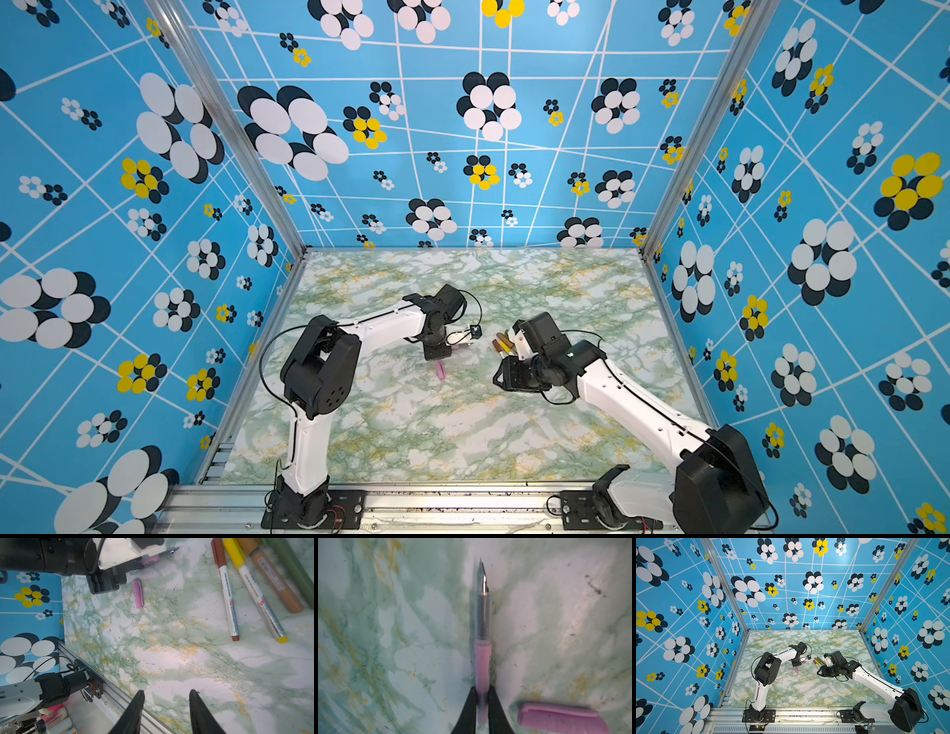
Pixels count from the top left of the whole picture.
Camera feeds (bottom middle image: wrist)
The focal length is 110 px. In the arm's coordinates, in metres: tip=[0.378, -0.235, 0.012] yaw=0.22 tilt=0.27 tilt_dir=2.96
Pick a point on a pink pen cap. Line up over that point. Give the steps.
Pink pen cap: pixel (560, 717)
Going straight down, the gripper lands at: (481, 691)
Gap right in the image ≈ 0.060 m
Gap up in the image ≈ -0.004 m
Image right, in the arm's axes = (cos(yaw), sin(yaw)) = (cos(0.22), sin(0.22)) = (0.976, 0.218)
Image up, in the arm's axes = (-sin(yaw), cos(yaw)) = (-0.218, 0.976)
Move = gap right × image right + gap up × image up = 0.060 × (0.976, 0.218) + (-0.004) × (-0.218, 0.976) = (0.059, 0.009) m
Goal = tip + move = (0.378, -0.235) + (0.059, 0.009) = (0.437, -0.226) m
Length of the move = √(0.059² + 0.009²) = 0.060 m
Lined up before moving (within 0.02 m)? 0.060 ≥ 0.02, so no
